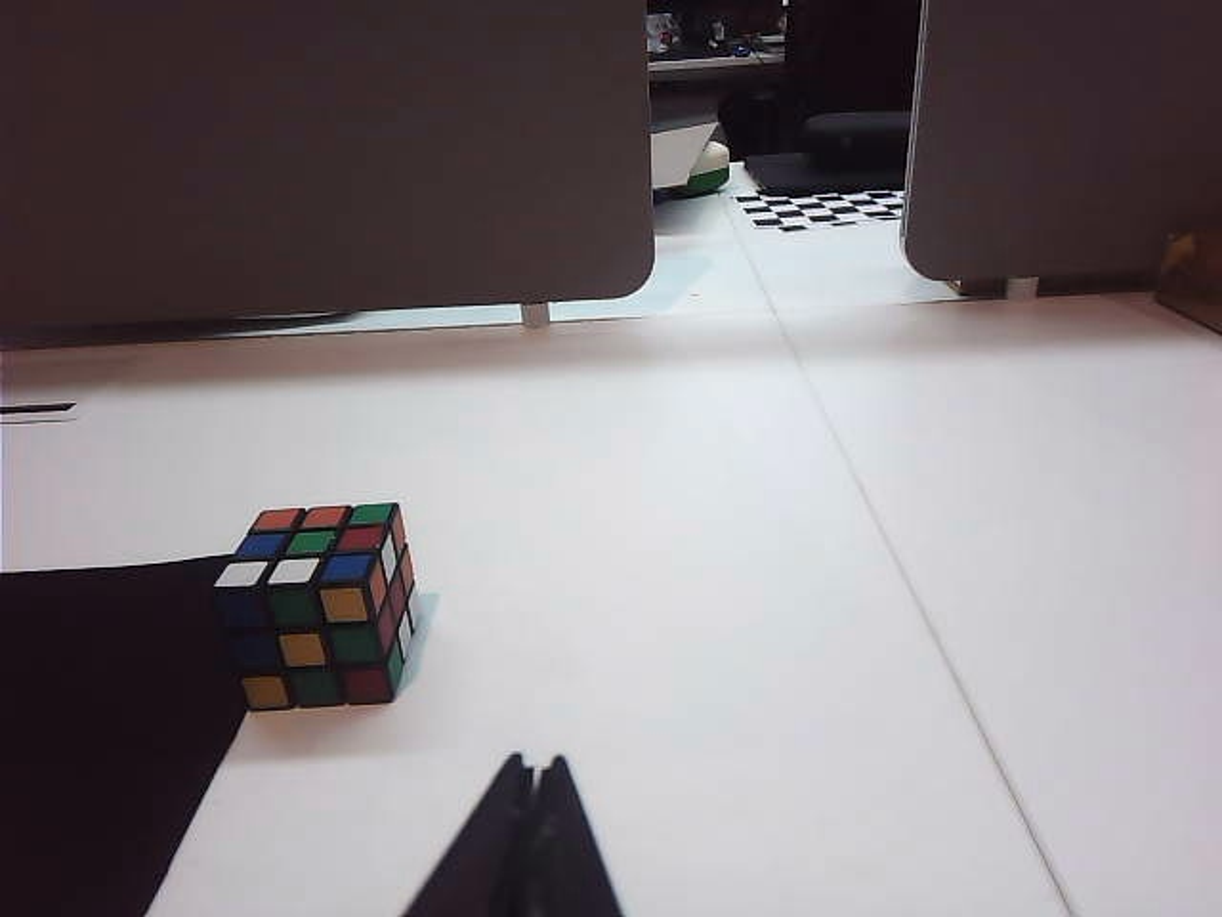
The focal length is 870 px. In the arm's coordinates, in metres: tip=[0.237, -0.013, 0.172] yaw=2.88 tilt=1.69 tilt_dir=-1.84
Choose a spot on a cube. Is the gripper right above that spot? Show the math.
Cube: at (317, 608)
Spot straight below the gripper: below the image
Error right in the image ≈ -0.111 m
Error up in the image ≈ 0.190 m
Image right, in the arm's axes = (cos(yaw), sin(yaw)) = (cos(2.88), sin(2.88)) = (-0.966, 0.259)
Image up, in the arm's axes = (-sin(yaw), cos(yaw)) = (-0.259, -0.966)
Move = error right × image right + error up × image up = -0.111 × (-0.966, 0.259) + 0.190 × (-0.259, -0.966) = (0.058, -0.212) m
Target = tip + move = (0.237, -0.013) + (0.058, -0.212) = (0.295, -0.225) m
Distance to move = √(0.058² + (-0.212)²) = 0.220 m
Lined up (within 0.02 m)? 0.220 ≥ 0.02, so no
